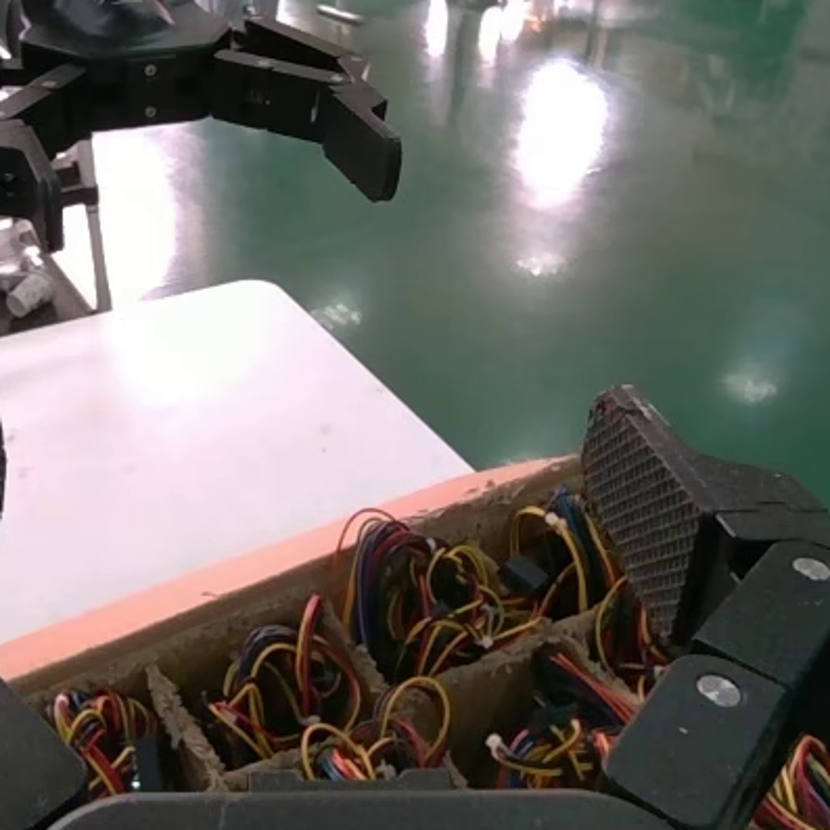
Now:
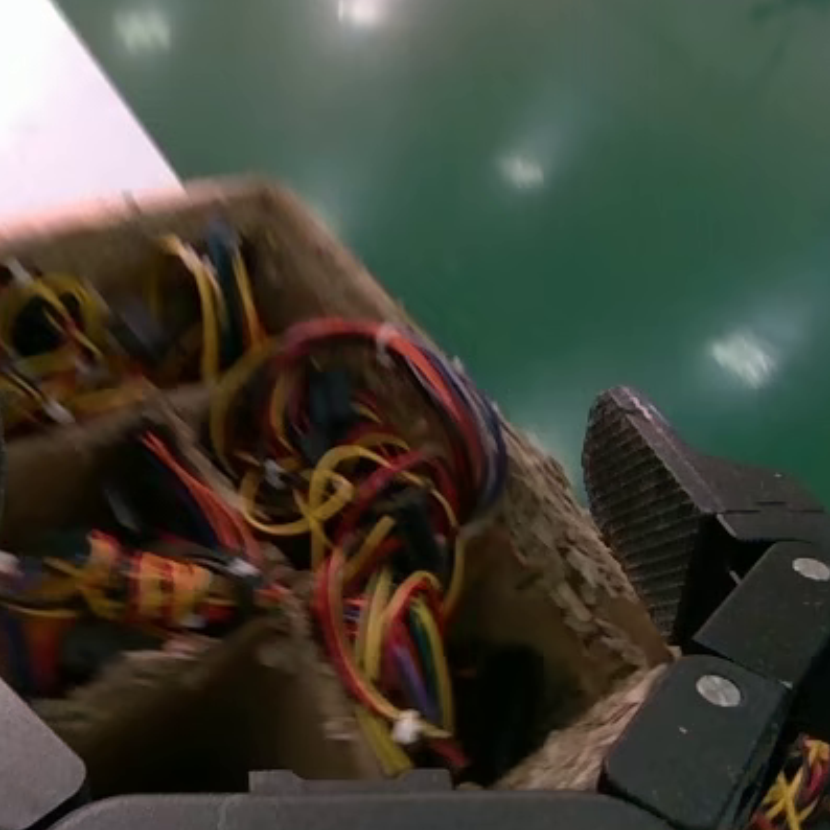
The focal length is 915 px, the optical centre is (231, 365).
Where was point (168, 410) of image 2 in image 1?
[562, 633]
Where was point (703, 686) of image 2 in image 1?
on the gripper
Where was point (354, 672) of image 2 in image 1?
[772, 814]
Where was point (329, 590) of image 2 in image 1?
hidden
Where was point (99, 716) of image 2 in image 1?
out of view
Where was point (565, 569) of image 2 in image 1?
out of view
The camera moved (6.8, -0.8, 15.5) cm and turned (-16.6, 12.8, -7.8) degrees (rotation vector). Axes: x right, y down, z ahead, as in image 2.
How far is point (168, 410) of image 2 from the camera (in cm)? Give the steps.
Same point in image 1: (562, 633)
Lens distortion: small
Corrected for the turn = (562, 633) rotated by (16.6, -12.8, 7.8) degrees = (317, 379)
Shift in x = 317 - 168 = 149 px
Pixels from centre = 317 - 231 = 86 px
Depth = (focal length · move right - pixels from centre · move ahead) / shift = (915 · 6.8 - 86 · 15.5) / 149 = (6222 - 1333) / 149 = 4889 / 149 = 32.8 cm
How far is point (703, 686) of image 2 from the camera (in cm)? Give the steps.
Same point in image 1: it moves with the camera, so can't triangulate
Depth ≈ 8.1 cm
